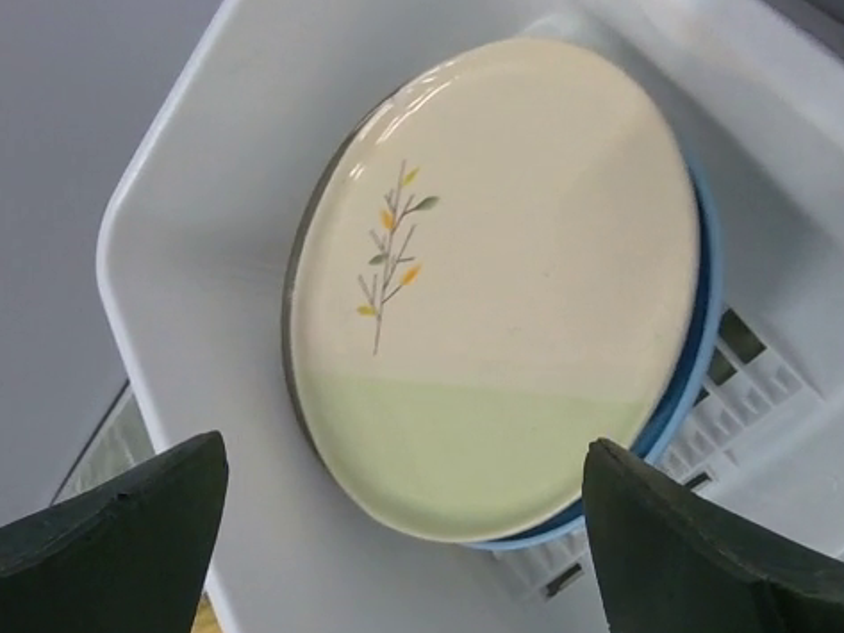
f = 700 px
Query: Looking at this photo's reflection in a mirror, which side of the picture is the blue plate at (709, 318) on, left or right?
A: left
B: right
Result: A
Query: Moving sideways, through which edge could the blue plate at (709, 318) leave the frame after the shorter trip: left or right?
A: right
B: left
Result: A
